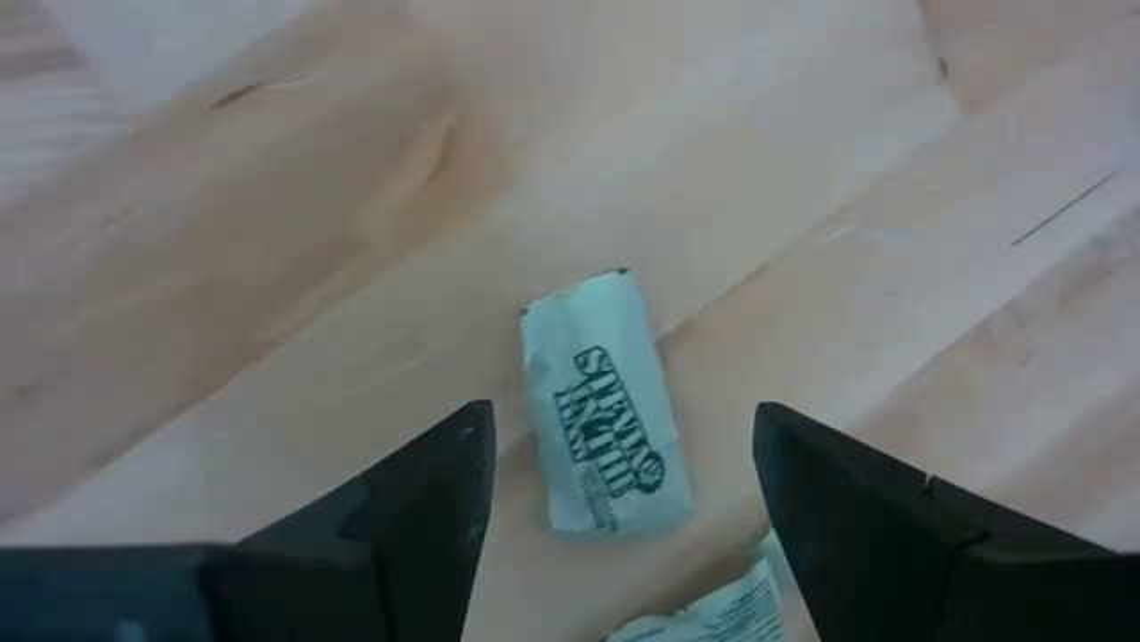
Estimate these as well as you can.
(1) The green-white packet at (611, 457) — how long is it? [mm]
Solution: 54 mm
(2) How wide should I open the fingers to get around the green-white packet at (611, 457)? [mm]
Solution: 28 mm
